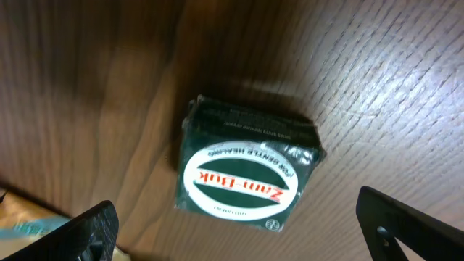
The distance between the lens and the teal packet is 104 millimetres.
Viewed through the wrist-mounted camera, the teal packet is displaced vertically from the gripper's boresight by 19 millimetres up.
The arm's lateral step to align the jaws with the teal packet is 10 millimetres to the right.
